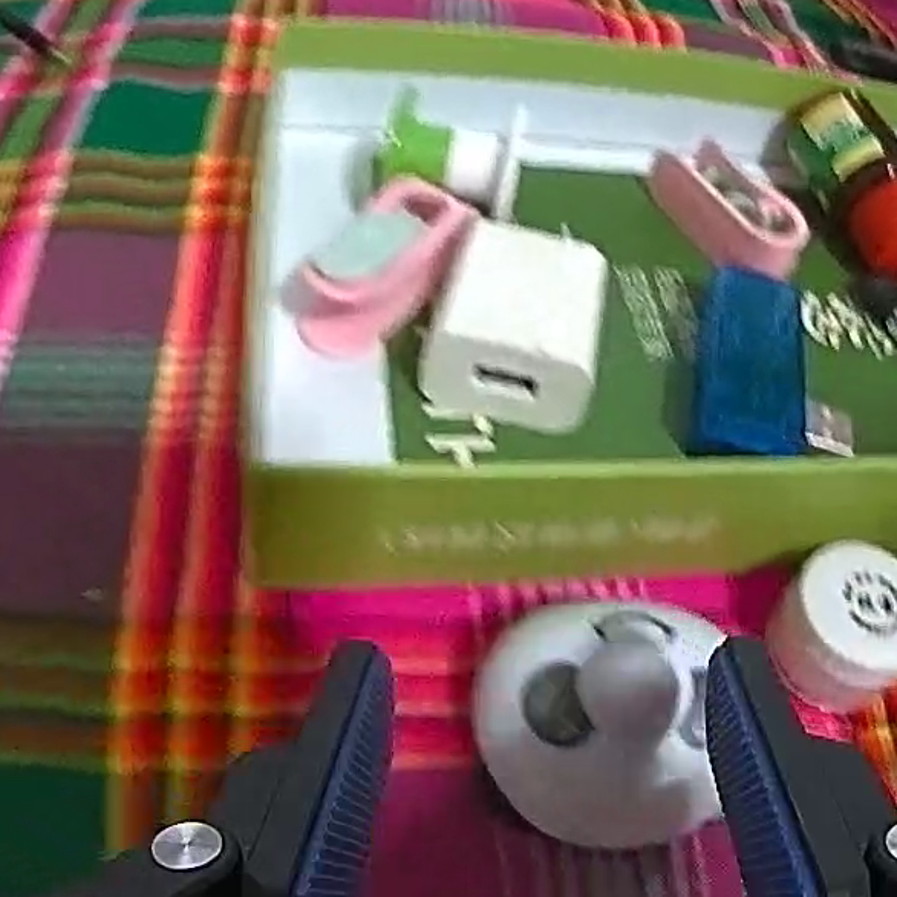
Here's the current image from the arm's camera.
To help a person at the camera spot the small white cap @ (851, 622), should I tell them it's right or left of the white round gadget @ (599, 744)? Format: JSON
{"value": "right"}
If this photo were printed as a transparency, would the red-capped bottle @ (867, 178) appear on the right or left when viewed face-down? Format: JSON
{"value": "left"}
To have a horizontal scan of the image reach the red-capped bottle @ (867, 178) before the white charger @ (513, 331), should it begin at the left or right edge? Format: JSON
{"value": "right"}
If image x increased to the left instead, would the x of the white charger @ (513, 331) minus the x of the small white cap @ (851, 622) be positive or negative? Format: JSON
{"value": "positive"}
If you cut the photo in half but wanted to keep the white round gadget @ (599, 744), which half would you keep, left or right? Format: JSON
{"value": "right"}
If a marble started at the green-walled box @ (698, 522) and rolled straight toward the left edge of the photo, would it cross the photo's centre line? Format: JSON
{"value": "yes"}
